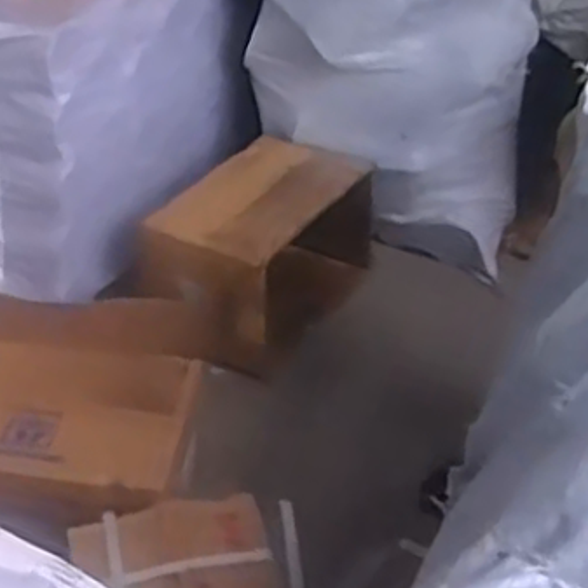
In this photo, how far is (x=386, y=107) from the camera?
5.198ft

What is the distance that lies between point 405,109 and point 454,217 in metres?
0.204

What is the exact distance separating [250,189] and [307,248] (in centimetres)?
12.0

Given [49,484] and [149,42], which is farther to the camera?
[149,42]

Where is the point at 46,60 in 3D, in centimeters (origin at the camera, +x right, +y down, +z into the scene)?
(-32.3, -30.5, 130.9)

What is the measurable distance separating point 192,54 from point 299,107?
189 mm

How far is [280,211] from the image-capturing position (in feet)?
4.714

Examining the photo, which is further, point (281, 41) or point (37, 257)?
point (281, 41)

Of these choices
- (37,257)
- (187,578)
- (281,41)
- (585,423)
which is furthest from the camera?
(281,41)

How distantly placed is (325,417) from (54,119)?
0.683 metres

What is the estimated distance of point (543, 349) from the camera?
3.058ft

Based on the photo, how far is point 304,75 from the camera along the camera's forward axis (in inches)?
63.60

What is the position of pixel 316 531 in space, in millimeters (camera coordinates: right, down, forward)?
(33, 370, 1669)

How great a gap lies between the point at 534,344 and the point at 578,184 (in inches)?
6.90

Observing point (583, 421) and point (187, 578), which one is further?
point (187, 578)

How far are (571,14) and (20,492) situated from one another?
1158mm

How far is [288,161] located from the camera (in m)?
1.561

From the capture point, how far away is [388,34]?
152.3 cm

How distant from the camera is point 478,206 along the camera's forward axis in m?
1.713

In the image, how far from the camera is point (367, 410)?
1698 mm

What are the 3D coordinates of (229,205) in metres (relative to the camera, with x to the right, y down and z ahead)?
(-0.091, -0.126, 1.448)

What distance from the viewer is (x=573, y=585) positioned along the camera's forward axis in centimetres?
70.8

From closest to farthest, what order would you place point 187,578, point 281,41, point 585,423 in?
point 585,423 < point 187,578 < point 281,41
